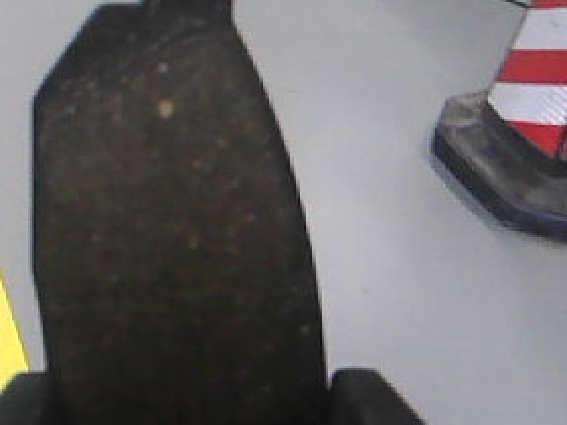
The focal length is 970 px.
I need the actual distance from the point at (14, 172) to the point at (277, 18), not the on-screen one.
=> Approximately 0.75 m.
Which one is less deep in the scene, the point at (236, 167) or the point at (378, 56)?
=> The point at (236, 167) is nearer.
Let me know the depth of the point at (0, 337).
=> About 1.39 m from the camera.
